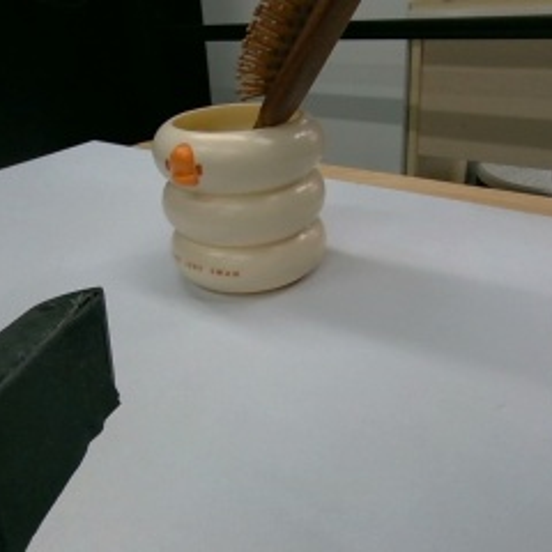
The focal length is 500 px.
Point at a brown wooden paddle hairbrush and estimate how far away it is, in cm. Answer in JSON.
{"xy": [295, 28], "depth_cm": 24.3}
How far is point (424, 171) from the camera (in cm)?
160.9
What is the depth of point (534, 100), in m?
1.263
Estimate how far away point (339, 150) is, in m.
1.602
